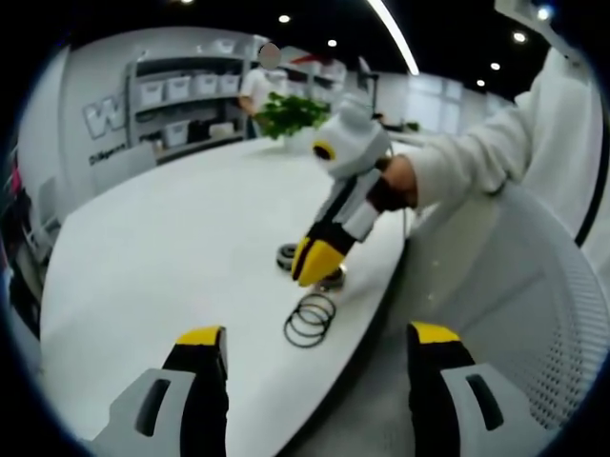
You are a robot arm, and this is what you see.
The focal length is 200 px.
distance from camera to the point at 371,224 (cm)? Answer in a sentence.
In this image, the depth of the point at 371,224 is roughly 18.3 cm.
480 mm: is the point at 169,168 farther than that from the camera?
Yes.
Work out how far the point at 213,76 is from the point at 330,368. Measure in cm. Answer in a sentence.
Taking depth into account, the point at 213,76 and the point at 330,368 are 256.4 cm apart.
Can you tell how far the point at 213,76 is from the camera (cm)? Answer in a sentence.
The estimated depth of the point at 213,76 from the camera is 153.0 cm.
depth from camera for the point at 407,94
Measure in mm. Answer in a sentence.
From the viewpoint of this photo, the point at 407,94 is 3694 mm away.
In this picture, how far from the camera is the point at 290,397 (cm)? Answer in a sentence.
The distance from the camera to the point at 290,397 is 13.6 cm.
